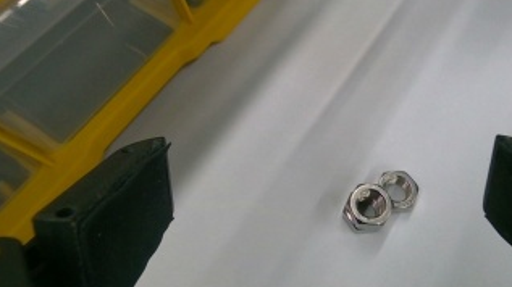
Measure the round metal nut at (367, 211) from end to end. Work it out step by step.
Real size ≈ 2.5 cm
Opposite edges: (367, 184), (367, 231)
Apparent size = 231 - 184 = 47 px
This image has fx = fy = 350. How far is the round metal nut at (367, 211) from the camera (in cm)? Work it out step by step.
Distance = focal length · real size / apparent size = 350 · 2.5 / 47 = 18.6 cm
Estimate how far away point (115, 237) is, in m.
0.068
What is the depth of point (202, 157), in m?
0.218
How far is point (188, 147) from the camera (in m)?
0.221
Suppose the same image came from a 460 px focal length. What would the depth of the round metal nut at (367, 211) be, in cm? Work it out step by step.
Distance = focal length · real size / apparent size = 460 · 2.5 / 47 = 24.5 cm
